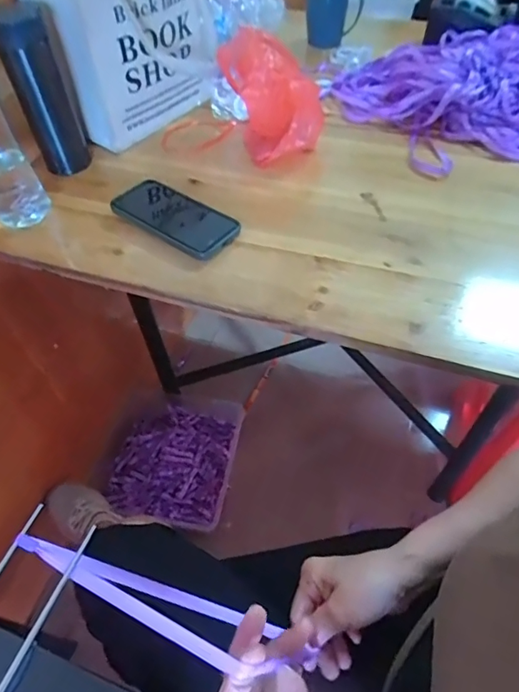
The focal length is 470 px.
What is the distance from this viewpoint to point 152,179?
0.664 meters

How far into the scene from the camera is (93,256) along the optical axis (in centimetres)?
57.9

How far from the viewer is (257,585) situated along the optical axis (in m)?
0.485

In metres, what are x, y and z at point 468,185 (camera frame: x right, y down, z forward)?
(0.283, -0.217, 0.637)

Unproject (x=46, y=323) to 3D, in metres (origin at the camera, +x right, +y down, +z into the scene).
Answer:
(-0.369, -0.038, 0.817)

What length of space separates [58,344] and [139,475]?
1.207ft

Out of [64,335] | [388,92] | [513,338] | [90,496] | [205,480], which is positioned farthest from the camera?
[205,480]

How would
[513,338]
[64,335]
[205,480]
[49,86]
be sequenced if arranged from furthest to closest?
1. [205,480]
2. [64,335]
3. [49,86]
4. [513,338]

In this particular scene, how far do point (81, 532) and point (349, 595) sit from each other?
63.4 cm

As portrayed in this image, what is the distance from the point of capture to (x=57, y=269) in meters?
0.576

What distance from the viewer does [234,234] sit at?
579 millimetres

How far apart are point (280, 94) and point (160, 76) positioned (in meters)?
0.197

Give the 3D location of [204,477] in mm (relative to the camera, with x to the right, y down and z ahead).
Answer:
(-123, 293, 1049)

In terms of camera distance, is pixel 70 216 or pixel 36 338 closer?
pixel 70 216

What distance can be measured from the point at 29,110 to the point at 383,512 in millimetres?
1065

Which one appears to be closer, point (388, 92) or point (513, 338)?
point (513, 338)

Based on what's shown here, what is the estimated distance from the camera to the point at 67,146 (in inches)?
26.27

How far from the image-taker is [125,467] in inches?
42.54

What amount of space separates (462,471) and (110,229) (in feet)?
2.765

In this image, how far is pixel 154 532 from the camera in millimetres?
518

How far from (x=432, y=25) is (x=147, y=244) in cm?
76.8

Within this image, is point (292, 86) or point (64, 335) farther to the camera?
point (64, 335)

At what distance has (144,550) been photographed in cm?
49.3
